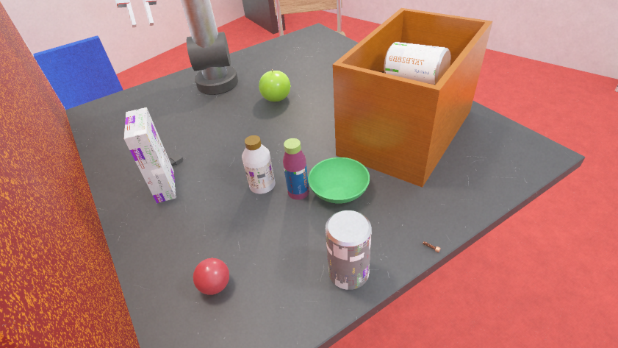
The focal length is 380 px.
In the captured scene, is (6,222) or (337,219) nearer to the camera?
(6,222)

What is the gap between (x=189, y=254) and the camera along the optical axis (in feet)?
2.232

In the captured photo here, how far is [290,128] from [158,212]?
364 millimetres

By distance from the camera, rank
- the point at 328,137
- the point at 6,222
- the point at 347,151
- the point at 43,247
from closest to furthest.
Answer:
the point at 6,222, the point at 43,247, the point at 347,151, the point at 328,137

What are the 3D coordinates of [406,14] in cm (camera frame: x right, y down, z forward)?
(22.1, -36.1, 86.1)

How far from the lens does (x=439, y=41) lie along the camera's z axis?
0.857 metres

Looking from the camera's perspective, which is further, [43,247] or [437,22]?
[437,22]

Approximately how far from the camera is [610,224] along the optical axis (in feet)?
5.848

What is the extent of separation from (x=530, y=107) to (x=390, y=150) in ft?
7.204

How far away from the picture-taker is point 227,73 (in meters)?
1.093

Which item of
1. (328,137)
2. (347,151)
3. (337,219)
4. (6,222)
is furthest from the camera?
(328,137)

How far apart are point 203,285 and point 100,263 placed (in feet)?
0.529

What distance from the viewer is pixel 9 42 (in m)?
0.748

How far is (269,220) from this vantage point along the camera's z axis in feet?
2.380

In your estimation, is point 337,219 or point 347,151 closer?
point 337,219

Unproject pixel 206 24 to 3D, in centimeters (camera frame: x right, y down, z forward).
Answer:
(-26.2, -38.2, 97.0)

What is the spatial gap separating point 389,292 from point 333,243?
0.143m

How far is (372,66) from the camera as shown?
2.699 ft

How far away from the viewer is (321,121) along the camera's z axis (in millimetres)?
948

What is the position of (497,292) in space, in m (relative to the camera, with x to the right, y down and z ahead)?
(0.775, 0.488, 1.582)

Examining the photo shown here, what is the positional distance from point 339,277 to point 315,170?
255 mm

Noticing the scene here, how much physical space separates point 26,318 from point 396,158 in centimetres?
62.2

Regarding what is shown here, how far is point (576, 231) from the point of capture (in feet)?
5.806
